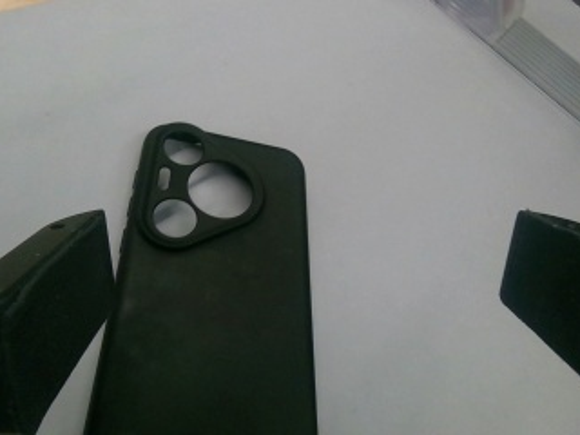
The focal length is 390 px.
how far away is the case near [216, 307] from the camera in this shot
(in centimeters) 14.9 centimeters
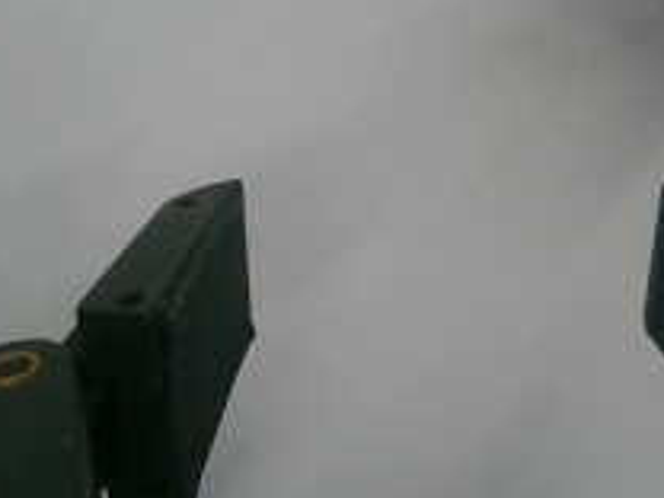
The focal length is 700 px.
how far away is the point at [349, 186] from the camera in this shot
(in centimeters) 18.6 centimeters
